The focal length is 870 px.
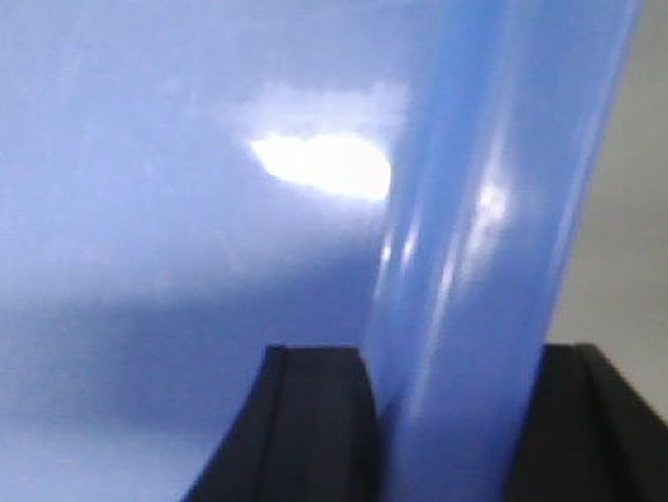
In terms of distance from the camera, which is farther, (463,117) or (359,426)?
(463,117)

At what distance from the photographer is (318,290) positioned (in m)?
0.16

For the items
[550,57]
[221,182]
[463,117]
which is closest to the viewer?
[550,57]

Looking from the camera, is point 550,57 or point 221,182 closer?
point 550,57

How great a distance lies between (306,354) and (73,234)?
6.9 cm

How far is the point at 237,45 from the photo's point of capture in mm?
145

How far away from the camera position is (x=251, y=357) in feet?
0.54

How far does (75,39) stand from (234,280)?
0.05 m

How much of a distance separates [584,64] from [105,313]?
10.4 centimetres

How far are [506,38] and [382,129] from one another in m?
0.06

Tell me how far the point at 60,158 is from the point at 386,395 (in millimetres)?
80

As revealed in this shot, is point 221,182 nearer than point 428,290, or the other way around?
point 428,290

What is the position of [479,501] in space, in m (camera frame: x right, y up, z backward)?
(0.015, -0.026, -0.092)

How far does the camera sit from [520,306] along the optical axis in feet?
0.30

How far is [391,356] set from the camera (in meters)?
0.11

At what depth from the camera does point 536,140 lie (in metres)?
0.09

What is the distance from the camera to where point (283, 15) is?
143 mm

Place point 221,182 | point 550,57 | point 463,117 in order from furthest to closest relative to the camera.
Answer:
point 221,182 > point 463,117 > point 550,57

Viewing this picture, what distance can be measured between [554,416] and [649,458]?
0.47 inches

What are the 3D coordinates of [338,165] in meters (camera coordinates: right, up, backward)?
(0.001, 0.015, -0.149)

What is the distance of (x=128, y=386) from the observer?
0.17 meters

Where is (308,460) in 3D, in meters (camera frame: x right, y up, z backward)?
(-0.002, -0.020, -0.087)

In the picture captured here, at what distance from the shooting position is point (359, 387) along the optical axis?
9.9cm
